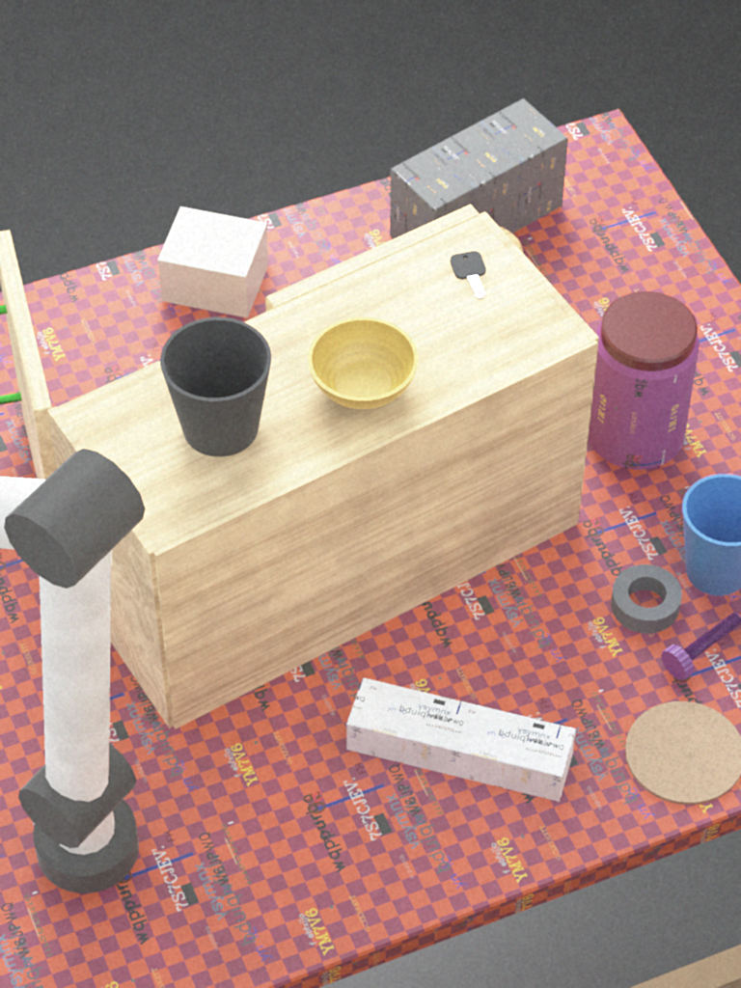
the cup at pixel [215, 373] depth (from camera): 6.3 feet.
the spot at pixel [125, 850] depth estimate: 6.3 feet.
range to the bowl at pixel [363, 362]: 6.4 feet.
